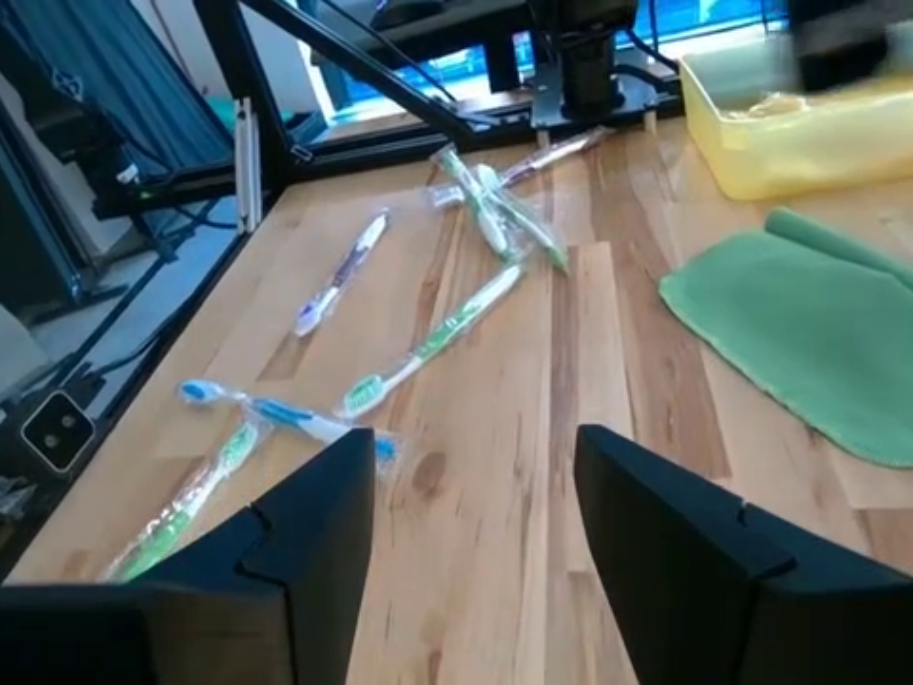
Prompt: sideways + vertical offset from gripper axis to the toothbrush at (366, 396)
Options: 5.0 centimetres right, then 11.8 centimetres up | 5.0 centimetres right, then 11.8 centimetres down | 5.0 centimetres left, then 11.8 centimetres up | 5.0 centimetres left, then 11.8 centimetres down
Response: 5.0 centimetres left, then 11.8 centimetres down

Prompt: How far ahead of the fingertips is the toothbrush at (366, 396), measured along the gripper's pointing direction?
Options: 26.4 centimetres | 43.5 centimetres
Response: 26.4 centimetres

